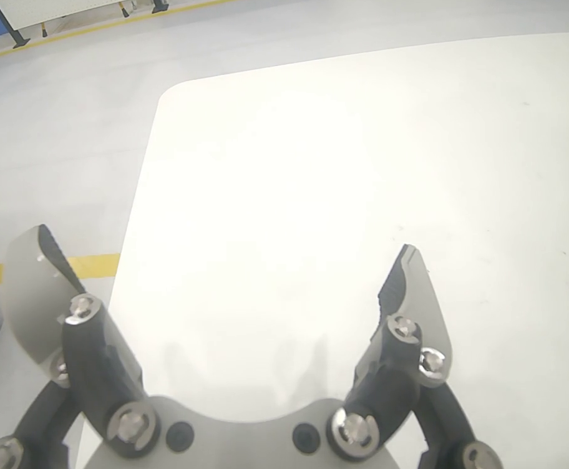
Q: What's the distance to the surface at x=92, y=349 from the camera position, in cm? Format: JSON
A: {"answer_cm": 6.7}
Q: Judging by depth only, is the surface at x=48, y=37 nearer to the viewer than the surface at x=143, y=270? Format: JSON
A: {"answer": false}
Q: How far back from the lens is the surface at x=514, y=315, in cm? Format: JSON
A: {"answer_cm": 26.6}
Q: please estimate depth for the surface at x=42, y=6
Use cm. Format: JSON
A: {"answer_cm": 236.7}
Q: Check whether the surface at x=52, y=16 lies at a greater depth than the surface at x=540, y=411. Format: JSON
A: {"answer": true}
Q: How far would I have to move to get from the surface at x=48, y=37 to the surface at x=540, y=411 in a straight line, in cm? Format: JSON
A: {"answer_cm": 398.4}
